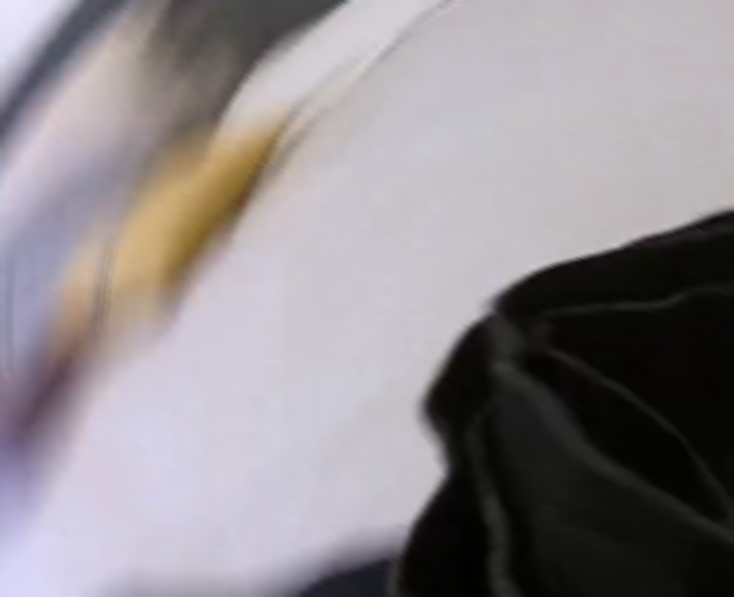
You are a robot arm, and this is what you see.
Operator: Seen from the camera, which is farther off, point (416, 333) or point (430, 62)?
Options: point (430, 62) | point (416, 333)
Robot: point (430, 62)
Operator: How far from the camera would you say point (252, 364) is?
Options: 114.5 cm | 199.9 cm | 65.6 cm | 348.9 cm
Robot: 65.6 cm
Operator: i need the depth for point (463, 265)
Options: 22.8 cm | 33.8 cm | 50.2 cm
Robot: 50.2 cm
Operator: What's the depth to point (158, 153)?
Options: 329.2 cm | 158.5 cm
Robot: 158.5 cm
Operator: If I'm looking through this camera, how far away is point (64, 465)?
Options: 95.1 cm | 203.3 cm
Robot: 95.1 cm
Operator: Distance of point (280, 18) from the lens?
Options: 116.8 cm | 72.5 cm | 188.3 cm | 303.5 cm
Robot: 188.3 cm
